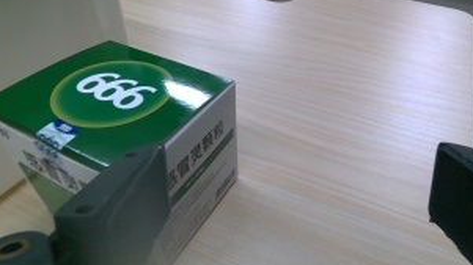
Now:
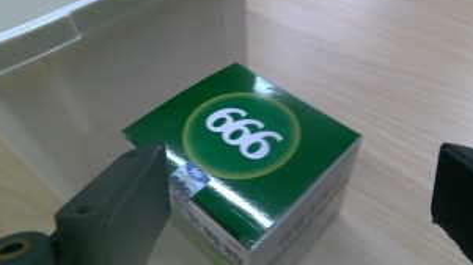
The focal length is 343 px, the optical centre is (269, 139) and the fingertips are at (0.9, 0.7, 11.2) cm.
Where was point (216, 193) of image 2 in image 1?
[86, 141]
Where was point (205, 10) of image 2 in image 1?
out of view
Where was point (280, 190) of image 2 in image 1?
[154, 129]
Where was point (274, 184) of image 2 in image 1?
[148, 125]
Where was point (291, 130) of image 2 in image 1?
[165, 83]
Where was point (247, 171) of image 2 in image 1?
[120, 119]
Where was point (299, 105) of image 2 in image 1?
[173, 65]
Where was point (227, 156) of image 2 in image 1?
[98, 109]
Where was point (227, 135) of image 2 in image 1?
[99, 94]
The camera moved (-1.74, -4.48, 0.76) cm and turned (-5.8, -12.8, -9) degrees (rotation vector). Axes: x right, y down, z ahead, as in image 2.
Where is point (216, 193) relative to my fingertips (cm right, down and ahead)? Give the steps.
Same point in image 1: (86, 141)
Lens distortion: small
With the camera's turn undone = (86, 141) rotated by (5.8, 12.8, 9) degrees = (178, 87)
Disparity in y = 87 - 193 = -106 px
Pixels from centre = 87 - 139 = -52 px
Depth = (focal length * move down - pixels from centre * move ahead) / disparity = (343 * (-4.48) - (-52) * 0.76) / (-106) = (-1536.64 - (-39.52)) / (-106) = -1497.12 / (-106) = 14.1 cm
Right of the camera = (x - centre x) * depth / focal length = (216 - 269) * 14.1 / 343 = -2.2 cm
Down from the camera = (y - centre y) * depth / focal length = (193 - 139) * 14.1 / 343 = 2.2 cm
From the fingertips = (right, down, depth) - fingertips = (-2.2, 2.2, 14.1) - (0.9, 0.7, 11.2) = (-3.1, 1.5, 2.9) cm
Would the fingertips close on that exact spot? no
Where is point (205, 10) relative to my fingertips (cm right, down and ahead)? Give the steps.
Same point in image 1: out of view, so can't triangulate
Estimated depth: about 19.5 cm
Right of the camera = (x - centre x) * depth / focal length = (205 - 269) * 19.5 / 343 = -3.6 cm
Down from the camera = (y - centre y) * depth / focal length = (10 - 139) * 19.5 / 343 = -7.3 cm
From the fingertips = (right, down, depth) - fingertips = (-3.6, -7.3, 19.5) - (0.9, 0.7, 11.2) = (-4.5, -8.0, 8.3) cm
Would the fingertips close on that exact spot? no
